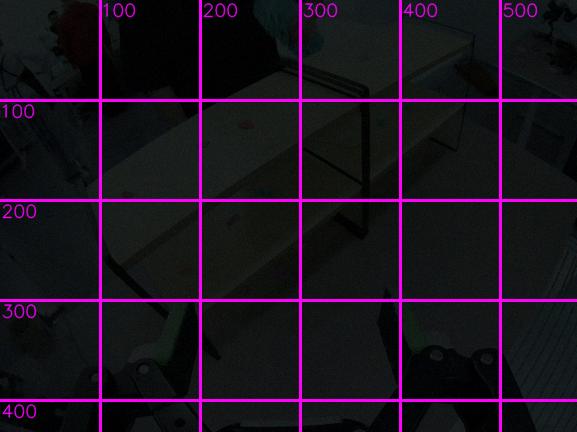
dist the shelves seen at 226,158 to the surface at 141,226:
13.8 cm.
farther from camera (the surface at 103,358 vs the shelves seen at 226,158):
The surface at 103,358.
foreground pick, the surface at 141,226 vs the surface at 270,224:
The surface at 141,226.
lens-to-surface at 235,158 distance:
41.0 cm.
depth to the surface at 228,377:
56.0 cm.
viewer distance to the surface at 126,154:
263.7 cm.
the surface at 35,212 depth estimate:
240.4 cm.
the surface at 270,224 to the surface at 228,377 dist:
30.0 cm.
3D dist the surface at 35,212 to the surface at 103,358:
183.5 cm.
